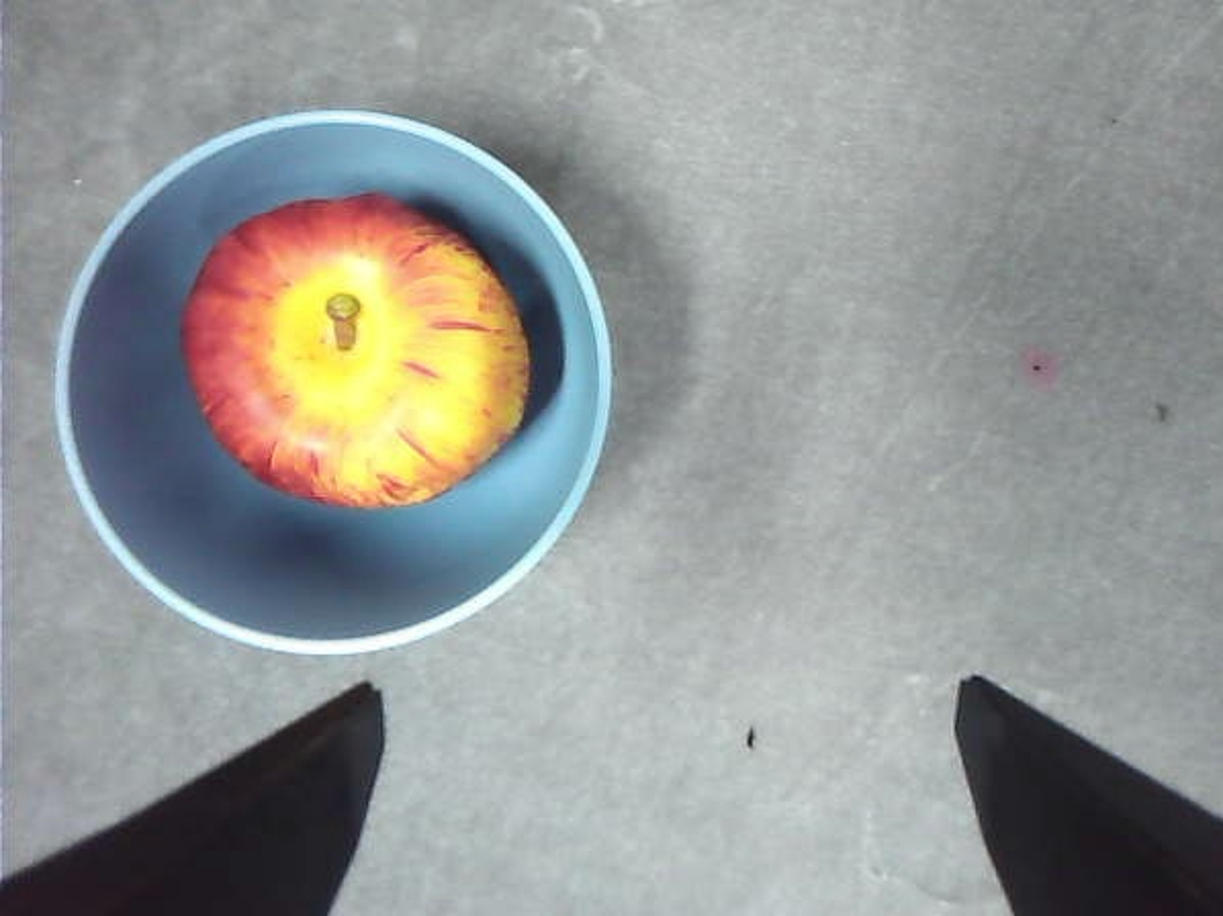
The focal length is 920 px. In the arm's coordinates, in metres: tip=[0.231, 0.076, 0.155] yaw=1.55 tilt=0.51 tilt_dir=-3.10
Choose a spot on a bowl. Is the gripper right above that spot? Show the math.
Bowl: pixel (125, 514)
Going straight down, the gripper lands at: (686, 662)
Error right in the picture ~ -0.121 m
Error up in the picture ~ 0.033 m
Picture right, in the arm's axes = (cos(yaw), sin(yaw)) = (cos(1.55), sin(1.55)) = (0.021, 1.000)
Picture up, in the arm's axes = (-sin(yaw), cos(yaw)) = (-1.000, 0.021)
Move = error right * picture right + error up * picture up = -0.121 * (0.021, 1.000) + 0.033 * (-1.000, 0.021) = (-0.036, -0.120) m
Target = tip + move = (0.231, 0.076) + (-0.036, -0.120) = (0.195, -0.044) m
Distance to move = sqrt((-0.036)**2 + (-0.120)**2) = 0.125 m
Lined up (within 0.02 m)? 0.125 >= 0.02, so no
